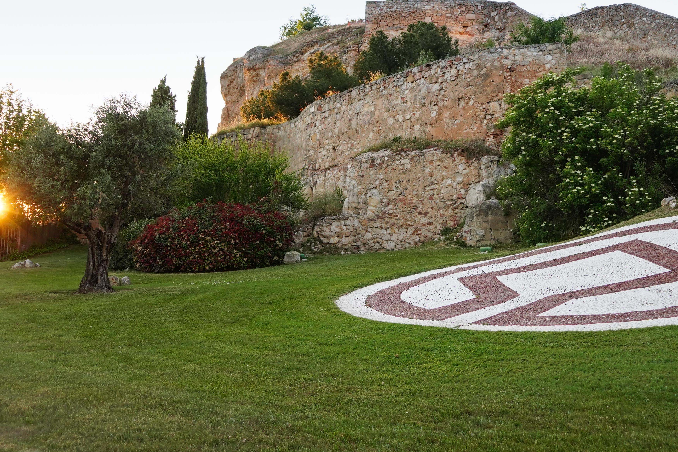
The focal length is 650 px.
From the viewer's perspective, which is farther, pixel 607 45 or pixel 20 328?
pixel 607 45

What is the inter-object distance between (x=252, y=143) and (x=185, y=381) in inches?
883

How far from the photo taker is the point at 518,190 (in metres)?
14.5

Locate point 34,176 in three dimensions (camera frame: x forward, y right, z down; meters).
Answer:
(11.77, -5.41, -0.90)

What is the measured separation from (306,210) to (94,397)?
15.6m

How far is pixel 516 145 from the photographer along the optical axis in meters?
14.3

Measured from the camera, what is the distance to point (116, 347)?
6.84m

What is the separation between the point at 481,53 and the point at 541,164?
521 cm

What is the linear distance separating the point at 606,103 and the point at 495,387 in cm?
1073

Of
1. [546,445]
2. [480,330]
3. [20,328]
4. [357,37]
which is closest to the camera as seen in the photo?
[546,445]

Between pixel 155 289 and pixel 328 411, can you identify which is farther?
pixel 155 289

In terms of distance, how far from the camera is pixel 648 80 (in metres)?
14.0

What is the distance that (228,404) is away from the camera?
15.1 feet

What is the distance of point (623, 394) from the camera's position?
14.2 feet

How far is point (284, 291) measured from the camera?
10336 mm

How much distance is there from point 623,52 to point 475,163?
1044 centimetres

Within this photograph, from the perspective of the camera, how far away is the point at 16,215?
13.9 meters

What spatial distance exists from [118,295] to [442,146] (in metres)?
10.0

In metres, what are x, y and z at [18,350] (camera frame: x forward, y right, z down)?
(6.71, -3.15, 1.20)

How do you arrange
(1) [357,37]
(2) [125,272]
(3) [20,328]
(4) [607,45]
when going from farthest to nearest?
(1) [357,37] → (4) [607,45] → (2) [125,272] → (3) [20,328]

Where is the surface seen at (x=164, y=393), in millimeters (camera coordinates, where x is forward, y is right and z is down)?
(4921, -1259, 1198)

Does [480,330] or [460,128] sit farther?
[460,128]

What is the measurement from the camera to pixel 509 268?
10038 millimetres
